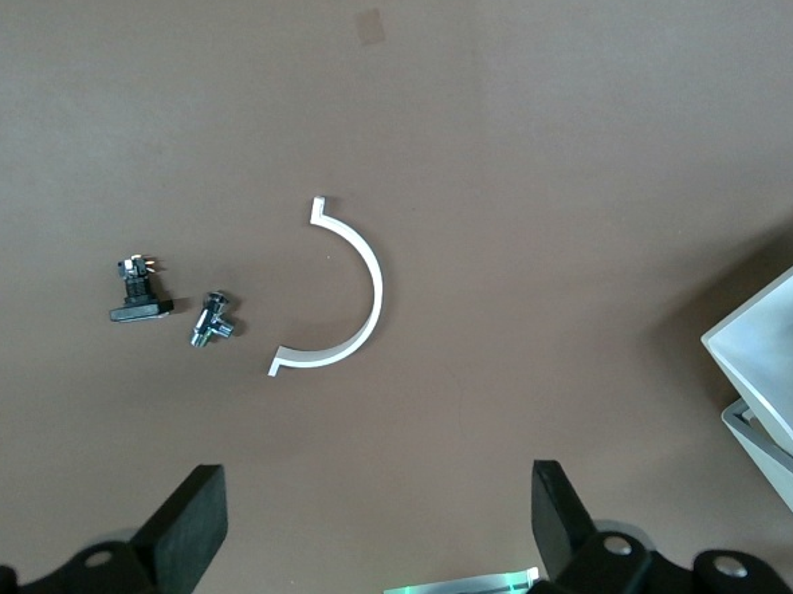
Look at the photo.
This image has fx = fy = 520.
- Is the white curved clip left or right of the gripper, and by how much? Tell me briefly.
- 11.5 cm left, more or less.
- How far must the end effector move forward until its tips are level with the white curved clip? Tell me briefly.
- About 37.6 cm.
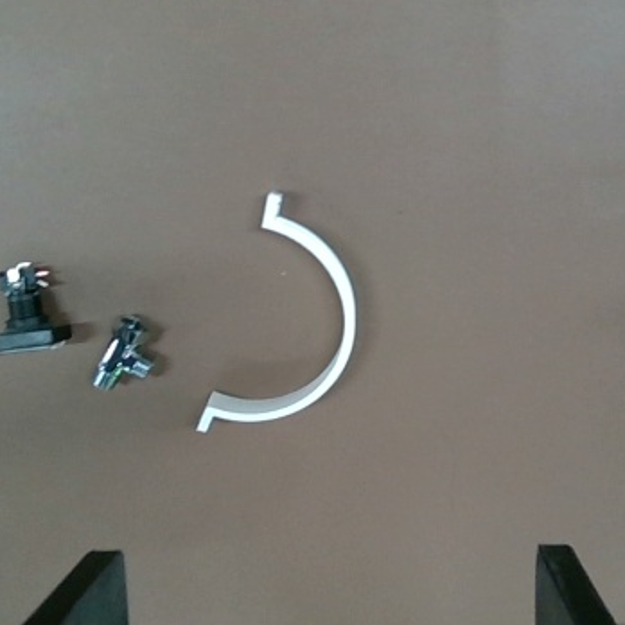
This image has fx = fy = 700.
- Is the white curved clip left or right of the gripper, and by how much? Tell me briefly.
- 10.8 cm left, more or less.
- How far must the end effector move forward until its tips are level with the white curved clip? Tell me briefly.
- About 37.0 cm.
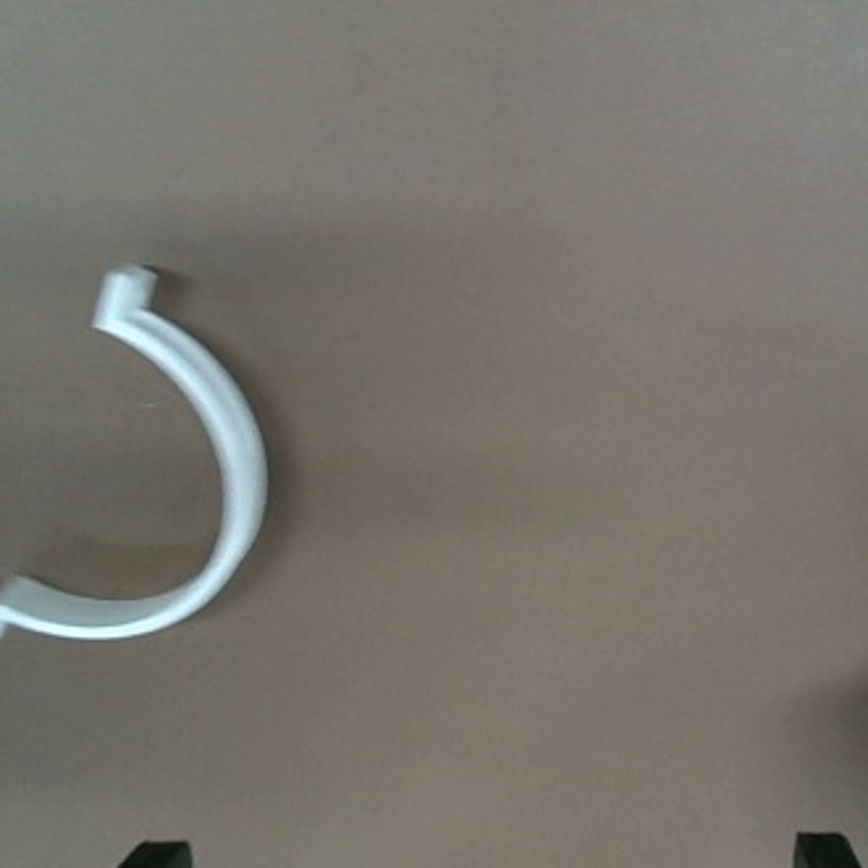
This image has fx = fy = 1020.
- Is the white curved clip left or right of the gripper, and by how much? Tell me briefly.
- 24.0 cm left, more or less.
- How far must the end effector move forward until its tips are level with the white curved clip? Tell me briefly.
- About 30.5 cm.
